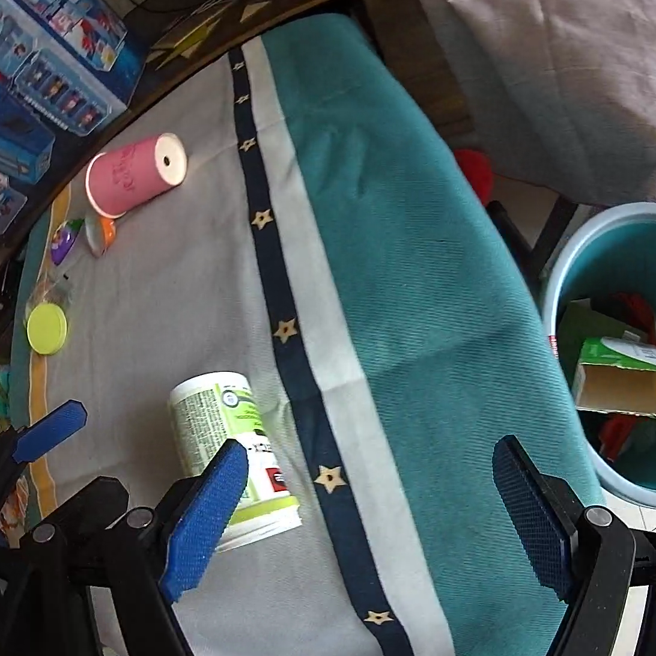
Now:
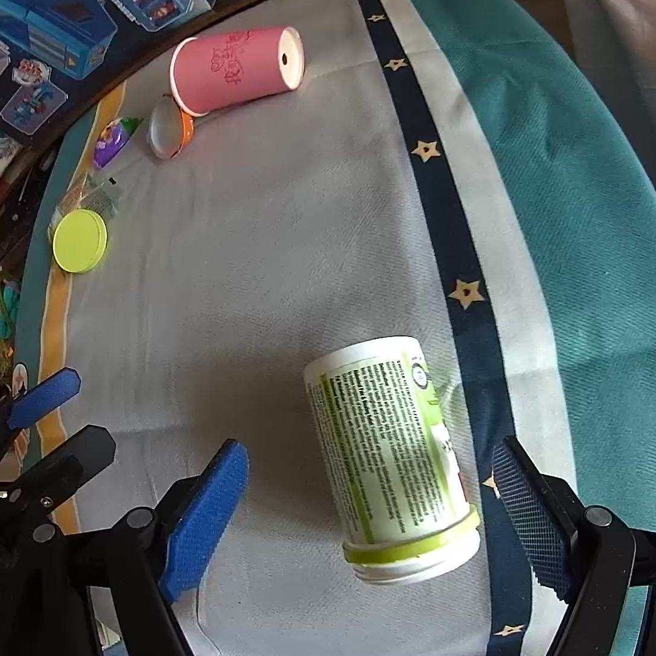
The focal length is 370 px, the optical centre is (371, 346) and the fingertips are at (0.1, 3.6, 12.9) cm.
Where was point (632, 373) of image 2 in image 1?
[441, 370]
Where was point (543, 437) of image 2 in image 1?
[358, 438]
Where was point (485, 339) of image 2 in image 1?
[299, 365]
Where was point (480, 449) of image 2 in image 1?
[308, 452]
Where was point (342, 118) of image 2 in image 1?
[209, 203]
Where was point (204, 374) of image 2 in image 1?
[133, 420]
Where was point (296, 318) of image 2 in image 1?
[183, 368]
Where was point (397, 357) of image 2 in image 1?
[210, 386]
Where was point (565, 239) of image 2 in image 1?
[366, 265]
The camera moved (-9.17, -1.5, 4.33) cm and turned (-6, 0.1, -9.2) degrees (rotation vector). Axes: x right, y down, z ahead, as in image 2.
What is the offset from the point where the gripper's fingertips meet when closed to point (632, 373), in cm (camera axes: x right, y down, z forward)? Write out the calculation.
Same point in image 1: (441, 370)
Lens distortion: too large to triangulate
Estimated depth: about 14.6 cm
Right of the camera: about 12.7 cm
Down from the camera: about 1.3 cm
From the fingertips = (right, down, depth) - fingertips = (12.7, 1.3, 14.6) - (0.1, 3.6, 12.9) = (12.6, -2.3, 1.7) cm
Is that point where the fingertips would close? no
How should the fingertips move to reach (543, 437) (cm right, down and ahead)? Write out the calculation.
Same point in image 1: (358, 438)
Lens distortion: too large to triangulate
Estimated depth: about 15.2 cm
Right of the camera: about 7.8 cm
Down from the camera: about 4.1 cm
From the fingertips = (right, down, depth) - fingertips = (7.8, 4.1, 15.2) - (0.1, 3.6, 12.9) = (7.7, 0.5, 2.3) cm
Is that point where the fingertips would close? no
